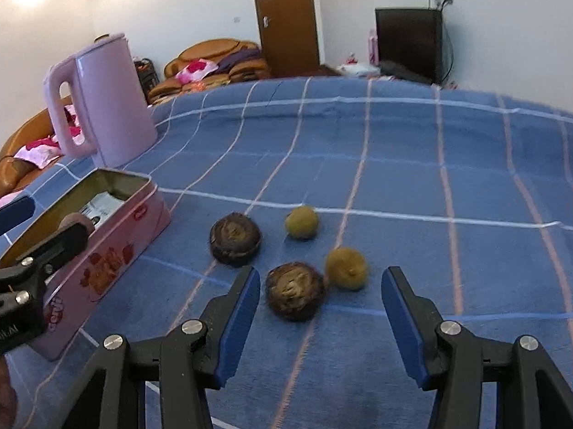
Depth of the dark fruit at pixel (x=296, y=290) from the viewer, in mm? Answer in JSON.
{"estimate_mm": 155}
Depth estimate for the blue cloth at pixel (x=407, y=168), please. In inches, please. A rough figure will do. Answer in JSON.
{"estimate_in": 11}
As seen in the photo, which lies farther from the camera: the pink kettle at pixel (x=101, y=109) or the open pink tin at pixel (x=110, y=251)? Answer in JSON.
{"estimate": "pink kettle"}
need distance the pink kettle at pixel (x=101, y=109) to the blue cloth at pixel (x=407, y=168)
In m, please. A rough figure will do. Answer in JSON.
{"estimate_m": 0.45}
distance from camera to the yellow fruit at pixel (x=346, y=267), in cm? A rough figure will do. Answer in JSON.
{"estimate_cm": 17}
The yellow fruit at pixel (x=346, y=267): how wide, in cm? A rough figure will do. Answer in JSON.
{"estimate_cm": 3}
